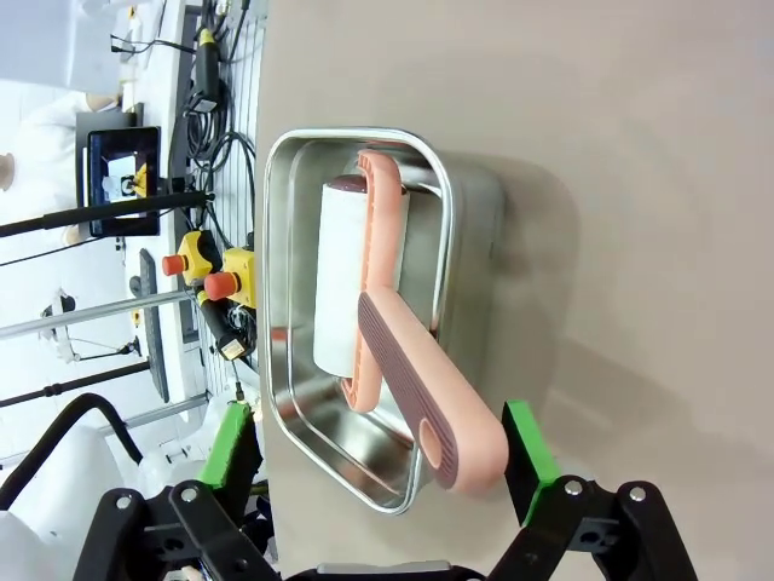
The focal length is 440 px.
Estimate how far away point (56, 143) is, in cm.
129.8
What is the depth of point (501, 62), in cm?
17.9
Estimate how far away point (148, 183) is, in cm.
83.6
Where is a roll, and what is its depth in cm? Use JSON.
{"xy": [345, 200], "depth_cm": 20.3}
